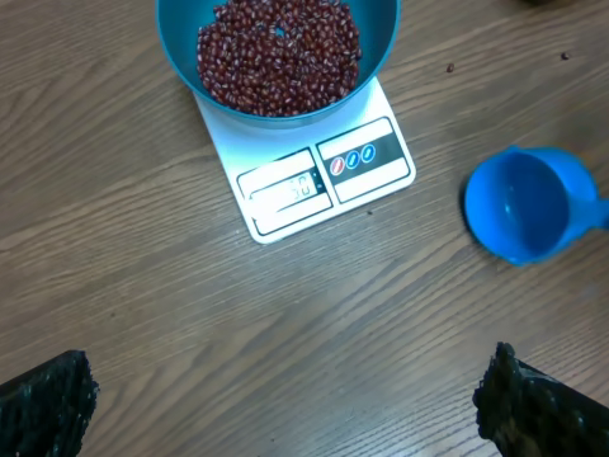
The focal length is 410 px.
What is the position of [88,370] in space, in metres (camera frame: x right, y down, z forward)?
(-0.049, 0.032, 0.092)

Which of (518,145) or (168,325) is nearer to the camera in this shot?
(168,325)

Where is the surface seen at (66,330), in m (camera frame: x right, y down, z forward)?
(-0.206, 0.088, 0.349)

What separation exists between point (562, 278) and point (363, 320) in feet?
0.592

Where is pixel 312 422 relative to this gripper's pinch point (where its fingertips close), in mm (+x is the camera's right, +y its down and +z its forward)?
(10, 129, 250)

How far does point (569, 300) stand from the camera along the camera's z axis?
363 mm

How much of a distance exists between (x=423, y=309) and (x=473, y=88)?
21.0 cm

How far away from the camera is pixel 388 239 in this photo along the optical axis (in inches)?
14.42

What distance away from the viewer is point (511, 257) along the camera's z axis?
34.2cm

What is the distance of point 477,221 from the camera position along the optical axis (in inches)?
14.00

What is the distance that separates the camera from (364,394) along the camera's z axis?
1.145 ft

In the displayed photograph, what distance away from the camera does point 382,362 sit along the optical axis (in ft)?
1.157

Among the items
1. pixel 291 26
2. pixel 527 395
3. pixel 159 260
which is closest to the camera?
pixel 527 395

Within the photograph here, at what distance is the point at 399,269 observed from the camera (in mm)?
363

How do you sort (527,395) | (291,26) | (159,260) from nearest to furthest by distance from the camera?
(527,395) → (291,26) → (159,260)

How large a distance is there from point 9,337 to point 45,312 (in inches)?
1.42

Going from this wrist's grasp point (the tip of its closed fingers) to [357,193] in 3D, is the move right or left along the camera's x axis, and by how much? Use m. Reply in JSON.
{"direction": "right", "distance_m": 0.048}

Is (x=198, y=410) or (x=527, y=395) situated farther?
(x=198, y=410)

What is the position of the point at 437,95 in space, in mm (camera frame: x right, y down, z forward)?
(123, -123, 384)

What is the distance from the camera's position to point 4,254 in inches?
14.03

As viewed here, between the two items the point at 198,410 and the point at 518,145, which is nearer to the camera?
the point at 198,410

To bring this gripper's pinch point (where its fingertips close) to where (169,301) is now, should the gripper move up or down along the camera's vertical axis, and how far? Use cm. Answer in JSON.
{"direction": "down", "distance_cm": 2.9}

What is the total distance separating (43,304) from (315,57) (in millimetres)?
312

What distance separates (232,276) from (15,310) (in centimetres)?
19.1

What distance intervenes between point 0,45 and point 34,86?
2.19 inches

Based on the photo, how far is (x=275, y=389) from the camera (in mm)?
348

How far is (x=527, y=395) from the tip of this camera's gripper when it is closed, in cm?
4.9
